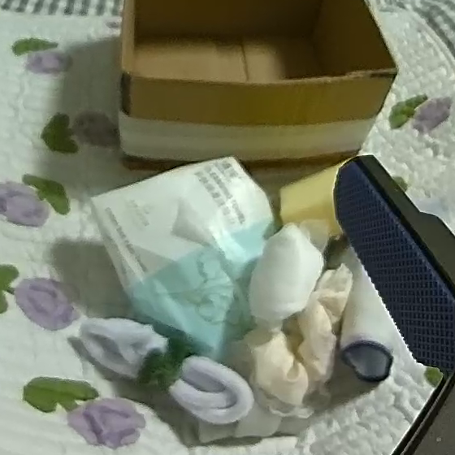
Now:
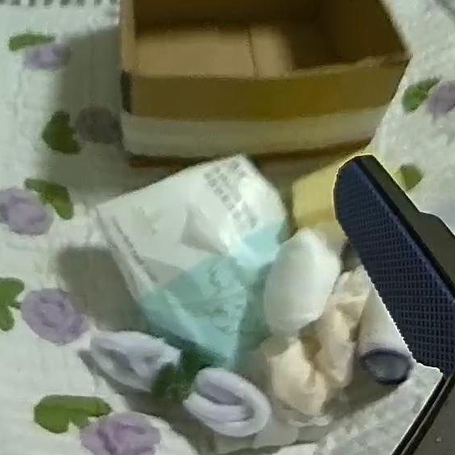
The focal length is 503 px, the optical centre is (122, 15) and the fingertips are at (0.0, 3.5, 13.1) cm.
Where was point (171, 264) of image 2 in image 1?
[161, 254]
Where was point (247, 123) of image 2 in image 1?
[238, 129]
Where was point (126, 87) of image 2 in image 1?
[125, 88]
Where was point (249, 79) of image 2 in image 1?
[241, 84]
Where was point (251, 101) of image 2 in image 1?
[243, 107]
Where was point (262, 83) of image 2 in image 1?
[254, 88]
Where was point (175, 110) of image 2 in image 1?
[171, 113]
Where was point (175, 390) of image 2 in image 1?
[161, 376]
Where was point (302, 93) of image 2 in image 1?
[292, 100]
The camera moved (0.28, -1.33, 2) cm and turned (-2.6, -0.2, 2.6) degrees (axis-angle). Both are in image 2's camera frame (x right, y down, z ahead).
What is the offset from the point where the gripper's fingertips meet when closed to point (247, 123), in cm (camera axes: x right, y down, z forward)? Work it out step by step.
Same point in image 1: (238, 129)
Lens distortion: small
Corrected for the turn = (238, 129) rotated by (2.6, 0.2, -2.6) degrees = (243, 100)
Disparity in y = 100 - 123 = -23 px
Pixels from centre = 100 - 15 = 85 px
Depth = (focal length * move down - pixels from centre * move ahead) / disparity = (503 * (-1.33) - 85 * 2) / (-23) = (-668.99 - 170) / (-23) = -838.99 / (-23) = 36.5 cm
Right of the camera ≈ 9.4 cm
Down from the camera ≈ 8.2 cm
Offset = (right, down, depth) - fingertips = (9.4, 8.2, 36.5) - (0.0, 3.5, 13.1) = (9.4, 4.7, 23.4) cm
Between the fingers? no
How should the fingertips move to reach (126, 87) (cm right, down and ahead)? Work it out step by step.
Same point in image 1: (125, 88)
Lens distortion: small
Corrected for the turn = (125, 88) rotated by (2.6, 0.2, -2.6) degrees = (130, 65)
Disparity in y = 65 - 87 = -22 px
Pixels from centre = 65 - 15 = 50 px
Depth = (focal length * move down - pixels from centre * move ahead) / disparity = (503 * (-1.33) - 50 * 2) / (-22) = (-668.99 - 100) / (-22) = -768.99 / (-22) = 35.0 cm
Right of the camera = (x - centre x) * depth / focal length = (126 - 122) * 35.0 / 503 = 0.3 cm
Down from the camera = (y - centre y) * depth / focal length = (87 - 15) * 35.0 / 503 = 5.0 cm
Offset = (right, down, depth) - fingertips = (0.3, 5.0, 35.0) - (0.0, 3.5, 13.1) = (0.3, 1.5, 21.9) cm
Between the fingers? no
